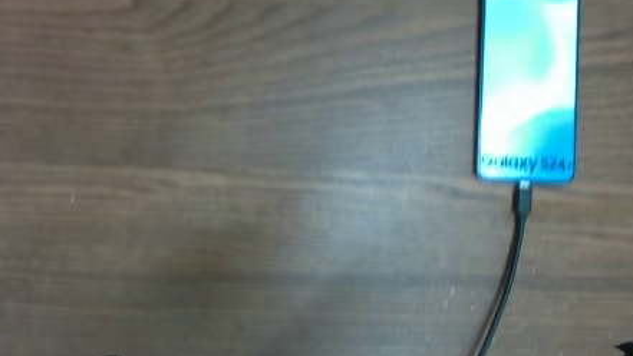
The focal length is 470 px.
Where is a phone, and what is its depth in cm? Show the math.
Pixel: (530, 3)
Edge pixels: (478, 74), (577, 76)
Apparent size = sqrt((577 - 478)**2 + (76 - 74)**2) = 99 px
Physical size ~ 7.6 cm
Depth = focal length * physical size / apparent size = 470 * 7.6 / 99 = 36.1 cm
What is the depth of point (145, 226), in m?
0.320
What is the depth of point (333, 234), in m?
0.334
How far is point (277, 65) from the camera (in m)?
0.333
